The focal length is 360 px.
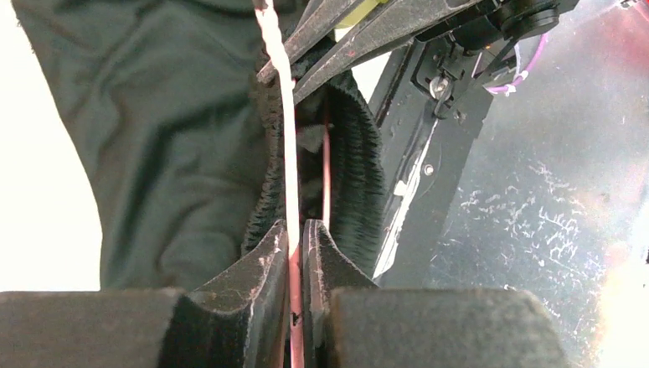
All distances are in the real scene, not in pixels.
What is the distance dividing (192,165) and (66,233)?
0.110 metres

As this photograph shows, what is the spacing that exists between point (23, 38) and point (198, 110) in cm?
13.9

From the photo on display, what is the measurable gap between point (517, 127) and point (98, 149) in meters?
0.483

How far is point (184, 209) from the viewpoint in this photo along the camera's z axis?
0.307m

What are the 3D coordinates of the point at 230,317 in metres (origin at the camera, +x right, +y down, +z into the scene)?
(-0.013, 0.018, 0.049)

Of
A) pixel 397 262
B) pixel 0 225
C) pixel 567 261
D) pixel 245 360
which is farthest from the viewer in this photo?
pixel 567 261

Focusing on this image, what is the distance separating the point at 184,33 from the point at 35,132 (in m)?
0.146

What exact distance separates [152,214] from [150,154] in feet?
0.165

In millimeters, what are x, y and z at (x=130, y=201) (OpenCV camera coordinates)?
(-159, 14, 292)

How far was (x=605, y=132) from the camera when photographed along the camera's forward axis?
0.554 m

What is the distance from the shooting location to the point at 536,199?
487 mm

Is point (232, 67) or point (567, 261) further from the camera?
point (567, 261)

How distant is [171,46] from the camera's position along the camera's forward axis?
0.319m

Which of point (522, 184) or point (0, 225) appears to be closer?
point (0, 225)

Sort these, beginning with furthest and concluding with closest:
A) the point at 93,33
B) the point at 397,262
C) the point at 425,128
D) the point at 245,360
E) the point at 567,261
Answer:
the point at 567,261 > the point at 425,128 > the point at 397,262 > the point at 93,33 > the point at 245,360

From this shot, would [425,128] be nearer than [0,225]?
No

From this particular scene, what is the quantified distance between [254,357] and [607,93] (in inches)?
27.21

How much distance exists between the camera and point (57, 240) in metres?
0.278

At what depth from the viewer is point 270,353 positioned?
9.4 cm

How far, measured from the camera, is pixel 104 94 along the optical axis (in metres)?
0.297

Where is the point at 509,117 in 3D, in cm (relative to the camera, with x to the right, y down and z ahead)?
(24.3, -8.7, 47.6)

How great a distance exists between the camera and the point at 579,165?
0.527 meters

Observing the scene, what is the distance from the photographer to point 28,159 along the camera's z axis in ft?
0.897
